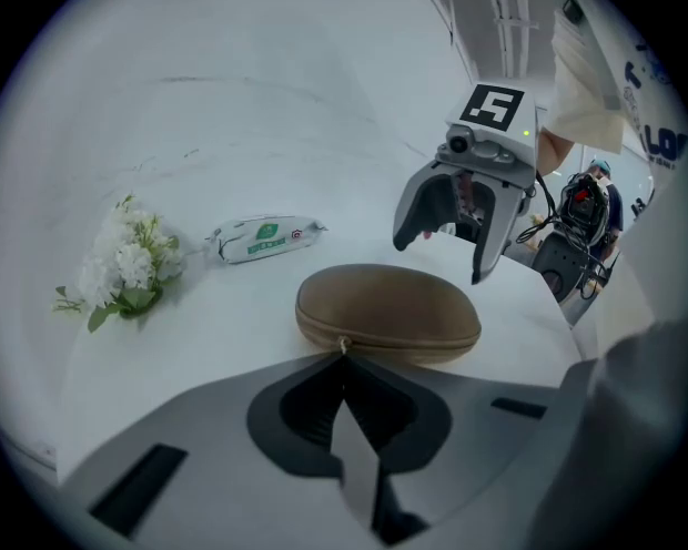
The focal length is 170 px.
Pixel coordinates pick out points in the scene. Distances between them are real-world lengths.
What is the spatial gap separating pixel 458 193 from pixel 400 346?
0.579 ft

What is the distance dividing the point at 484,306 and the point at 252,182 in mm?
443

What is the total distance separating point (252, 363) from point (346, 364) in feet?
0.249

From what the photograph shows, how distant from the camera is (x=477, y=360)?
5.00 inches

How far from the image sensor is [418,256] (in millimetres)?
331

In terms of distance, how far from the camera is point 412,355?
11.2 centimetres

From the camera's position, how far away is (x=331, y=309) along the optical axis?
0.390 feet

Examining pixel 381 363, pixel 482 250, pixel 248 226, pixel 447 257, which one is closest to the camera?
pixel 381 363

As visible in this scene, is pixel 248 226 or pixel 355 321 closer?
pixel 355 321

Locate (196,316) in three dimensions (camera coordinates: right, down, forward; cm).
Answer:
(-15.4, 4.4, 13.9)

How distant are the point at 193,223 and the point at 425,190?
35.6 cm

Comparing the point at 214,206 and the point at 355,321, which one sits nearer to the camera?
the point at 355,321

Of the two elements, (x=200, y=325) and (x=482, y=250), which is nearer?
(x=482, y=250)

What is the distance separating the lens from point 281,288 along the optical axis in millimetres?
197

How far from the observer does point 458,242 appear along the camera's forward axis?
1.544 ft

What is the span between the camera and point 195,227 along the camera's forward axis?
23.0 centimetres

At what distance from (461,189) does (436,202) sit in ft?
0.105

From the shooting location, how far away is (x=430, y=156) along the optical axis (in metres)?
0.701

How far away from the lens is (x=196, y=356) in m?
0.104

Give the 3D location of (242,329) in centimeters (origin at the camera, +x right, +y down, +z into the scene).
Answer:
(-9.4, 5.2, 13.8)

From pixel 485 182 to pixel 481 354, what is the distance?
166 mm

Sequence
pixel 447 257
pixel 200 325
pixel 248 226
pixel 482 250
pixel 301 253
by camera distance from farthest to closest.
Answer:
pixel 447 257 > pixel 301 253 > pixel 248 226 > pixel 200 325 > pixel 482 250

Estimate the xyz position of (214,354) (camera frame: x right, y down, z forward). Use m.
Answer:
(-0.107, 0.067, 0.111)
